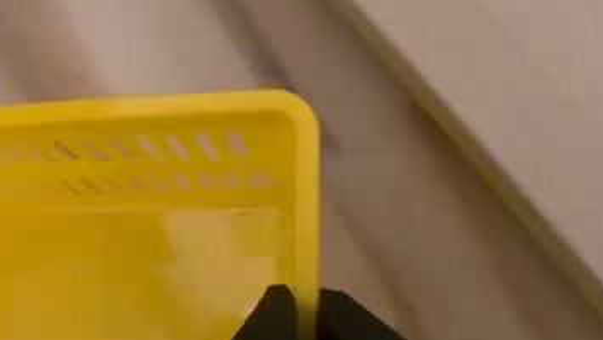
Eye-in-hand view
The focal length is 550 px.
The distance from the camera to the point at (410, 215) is 16.4 cm.
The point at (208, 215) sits 16.7 cm from the camera.
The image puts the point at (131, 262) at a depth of 16.6 cm.
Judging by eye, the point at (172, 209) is 16.8 cm from the camera.
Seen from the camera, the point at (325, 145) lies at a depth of 17.2 cm.
